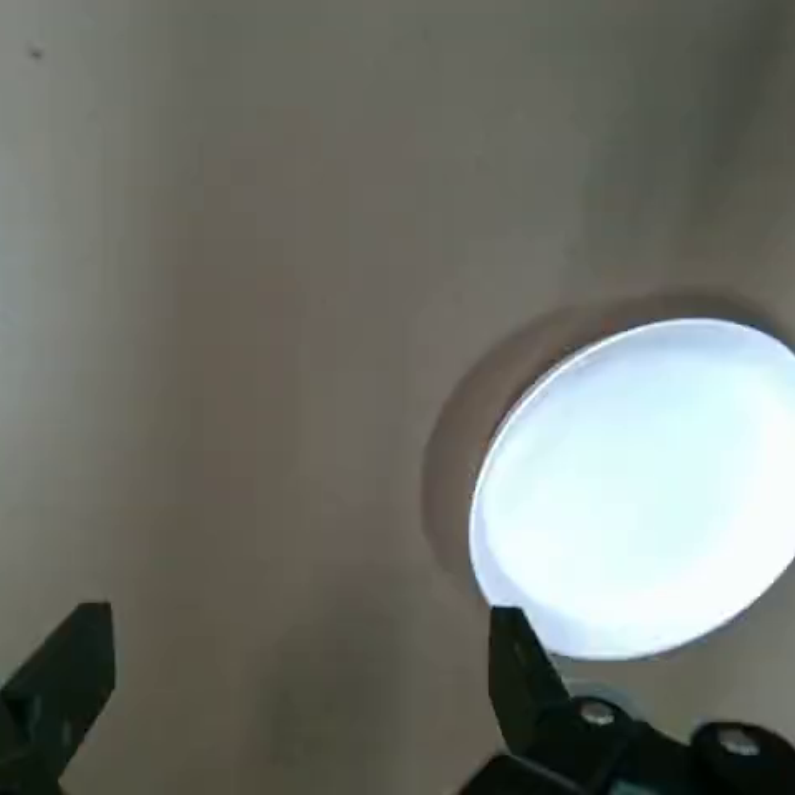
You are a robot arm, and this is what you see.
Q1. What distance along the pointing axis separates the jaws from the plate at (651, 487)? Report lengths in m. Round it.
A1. Roughly 0.18m

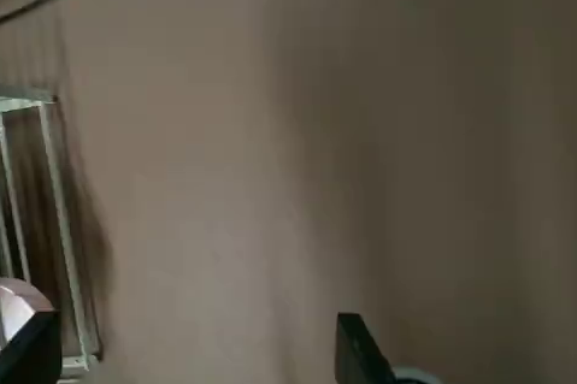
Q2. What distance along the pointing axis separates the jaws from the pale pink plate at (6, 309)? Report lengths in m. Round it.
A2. Roughly 0.23m

